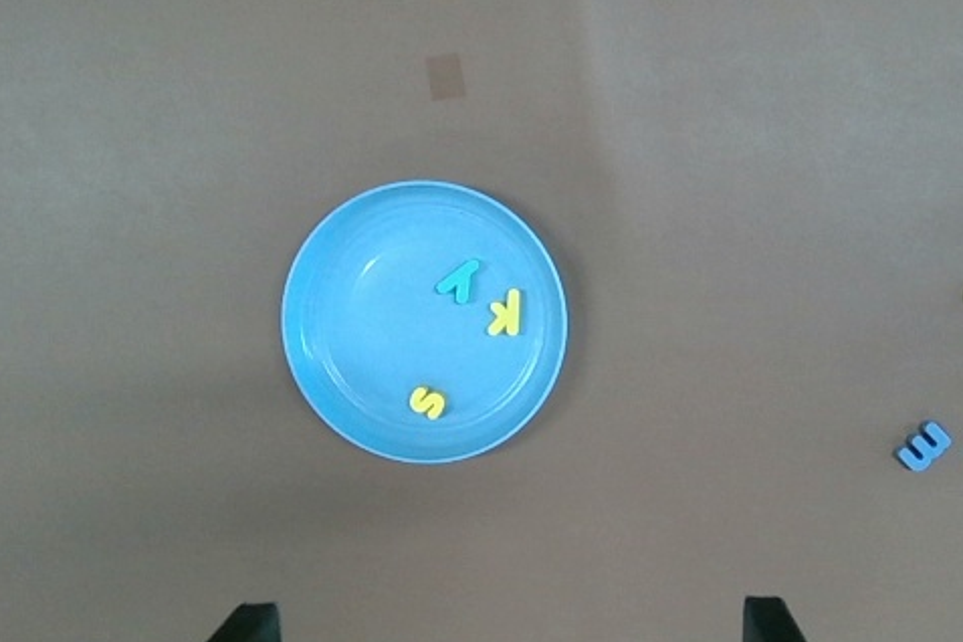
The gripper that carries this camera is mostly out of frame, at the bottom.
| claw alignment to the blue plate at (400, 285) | 10.8 centimeters left, 5.2 centimeters up |
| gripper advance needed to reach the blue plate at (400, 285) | 40.0 centimeters |
